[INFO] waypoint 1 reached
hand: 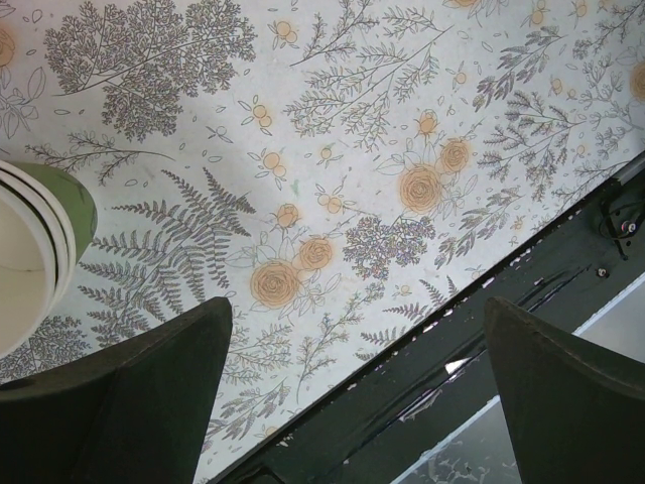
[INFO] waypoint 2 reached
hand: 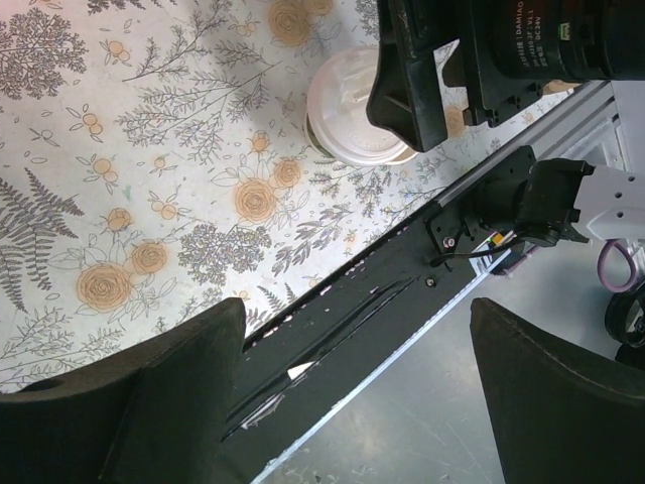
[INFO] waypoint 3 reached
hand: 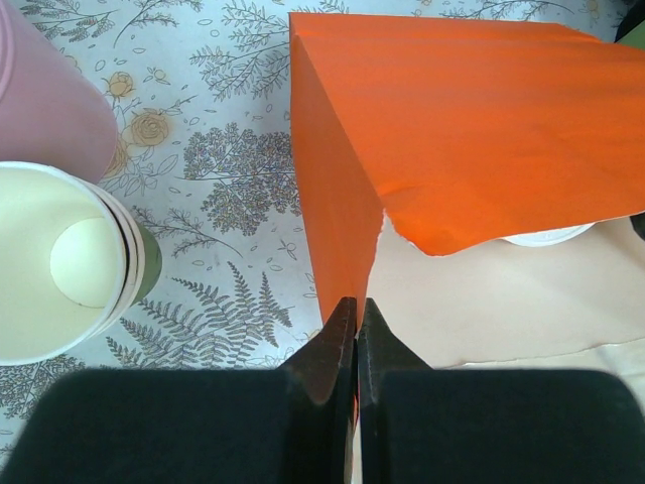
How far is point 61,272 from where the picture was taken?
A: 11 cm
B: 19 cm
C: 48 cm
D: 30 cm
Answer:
D
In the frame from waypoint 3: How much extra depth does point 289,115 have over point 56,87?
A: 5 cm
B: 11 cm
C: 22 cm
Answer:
B
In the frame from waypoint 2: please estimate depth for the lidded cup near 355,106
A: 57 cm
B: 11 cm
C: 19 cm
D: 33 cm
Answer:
D
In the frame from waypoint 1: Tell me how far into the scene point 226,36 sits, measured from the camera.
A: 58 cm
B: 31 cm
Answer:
B
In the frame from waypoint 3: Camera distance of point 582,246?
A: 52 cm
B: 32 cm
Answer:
B
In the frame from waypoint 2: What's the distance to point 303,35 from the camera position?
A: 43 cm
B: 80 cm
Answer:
A
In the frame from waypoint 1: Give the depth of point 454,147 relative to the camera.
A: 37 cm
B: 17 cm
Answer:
A
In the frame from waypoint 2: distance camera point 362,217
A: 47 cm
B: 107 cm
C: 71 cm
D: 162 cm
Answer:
A
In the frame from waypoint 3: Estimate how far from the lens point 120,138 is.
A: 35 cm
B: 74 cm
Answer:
A
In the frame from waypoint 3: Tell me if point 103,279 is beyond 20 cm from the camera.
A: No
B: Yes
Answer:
B
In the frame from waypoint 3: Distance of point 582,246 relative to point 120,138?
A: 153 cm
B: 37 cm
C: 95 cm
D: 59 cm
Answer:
B
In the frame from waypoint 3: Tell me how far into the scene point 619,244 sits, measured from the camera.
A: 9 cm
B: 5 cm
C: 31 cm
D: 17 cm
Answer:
C
